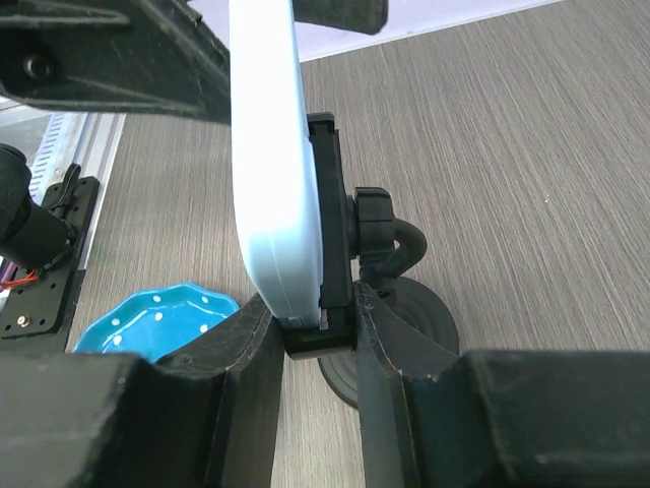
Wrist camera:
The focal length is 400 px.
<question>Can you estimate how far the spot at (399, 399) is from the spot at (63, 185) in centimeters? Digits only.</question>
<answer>52.7</answer>
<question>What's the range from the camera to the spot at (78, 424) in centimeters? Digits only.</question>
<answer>3.0</answer>
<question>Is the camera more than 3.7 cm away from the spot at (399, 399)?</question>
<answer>yes</answer>
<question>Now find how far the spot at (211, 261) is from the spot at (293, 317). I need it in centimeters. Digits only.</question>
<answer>31.5</answer>
